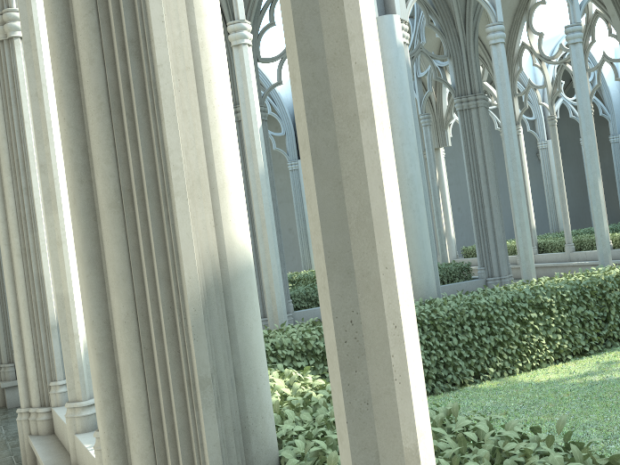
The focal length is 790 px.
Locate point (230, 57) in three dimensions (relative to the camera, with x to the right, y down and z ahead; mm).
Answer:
(-1301, -2870, 13030)

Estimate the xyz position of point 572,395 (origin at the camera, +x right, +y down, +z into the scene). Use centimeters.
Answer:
(227, 141, 672)

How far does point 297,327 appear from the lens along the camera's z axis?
25.3 feet

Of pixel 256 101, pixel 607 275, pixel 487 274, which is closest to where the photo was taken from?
pixel 256 101

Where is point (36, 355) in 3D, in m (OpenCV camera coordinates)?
(-2.40, 1.08, 7.12)

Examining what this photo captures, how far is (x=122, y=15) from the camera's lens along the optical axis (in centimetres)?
288

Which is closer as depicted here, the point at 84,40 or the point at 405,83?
the point at 84,40

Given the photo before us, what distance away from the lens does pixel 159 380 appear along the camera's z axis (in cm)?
289

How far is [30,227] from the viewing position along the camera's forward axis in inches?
278

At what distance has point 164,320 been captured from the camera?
2845mm

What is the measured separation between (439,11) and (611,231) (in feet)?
46.2

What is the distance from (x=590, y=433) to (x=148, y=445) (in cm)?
380

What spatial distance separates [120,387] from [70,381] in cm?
299

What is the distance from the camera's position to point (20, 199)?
23.3 ft

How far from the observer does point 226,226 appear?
3.09 metres

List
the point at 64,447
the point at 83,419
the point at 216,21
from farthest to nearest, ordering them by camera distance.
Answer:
the point at 64,447, the point at 83,419, the point at 216,21

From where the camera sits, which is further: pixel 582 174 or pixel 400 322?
pixel 582 174

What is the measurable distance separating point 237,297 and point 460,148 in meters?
27.9

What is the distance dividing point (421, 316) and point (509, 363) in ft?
3.85

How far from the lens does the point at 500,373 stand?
8.09 m

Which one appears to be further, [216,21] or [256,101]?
[256,101]

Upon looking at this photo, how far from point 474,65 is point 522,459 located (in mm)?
12910

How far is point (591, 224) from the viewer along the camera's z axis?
106 feet
